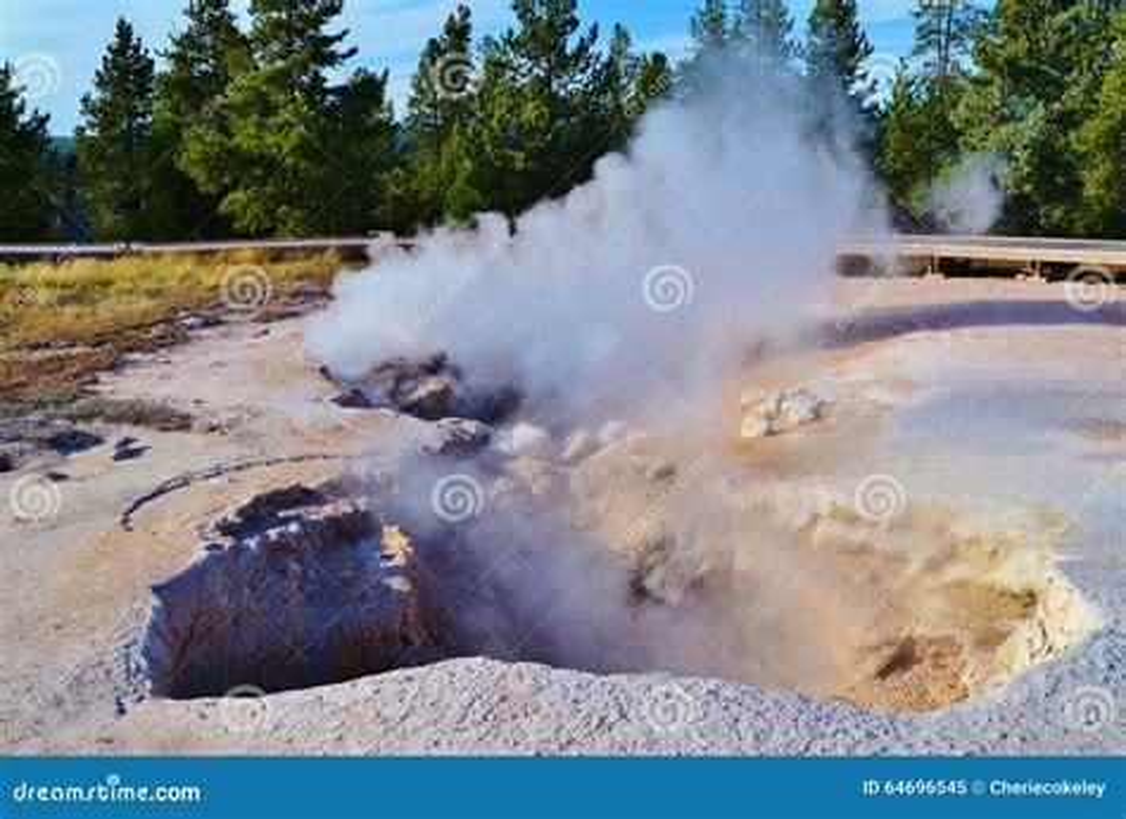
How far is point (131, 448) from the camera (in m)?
11.477
